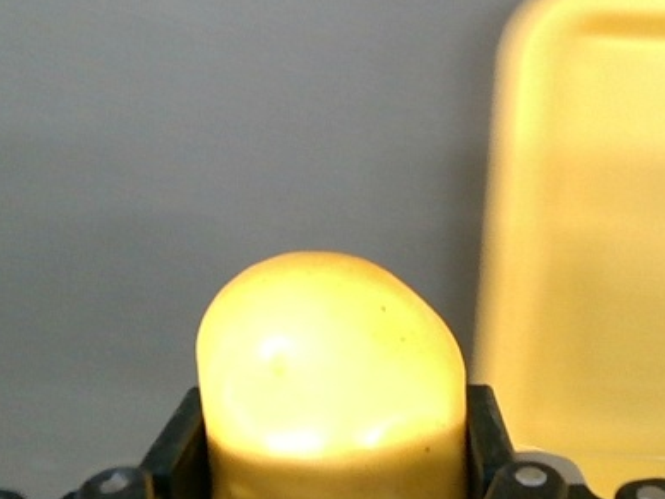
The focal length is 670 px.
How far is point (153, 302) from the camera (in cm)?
34.3
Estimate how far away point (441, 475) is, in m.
0.138
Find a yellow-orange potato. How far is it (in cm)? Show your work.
Location: (333, 439)
Endpoints: (205, 431), (466, 422)
Size in the image = sqrt((466 - 205)^2 + (431 - 422)^2) = 261 px
Real size: about 5.5 cm
Distance from the camera = focal length * real size / size in the image = 670 * 5.5 / 261 = 14.1 cm
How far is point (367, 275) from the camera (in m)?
0.151
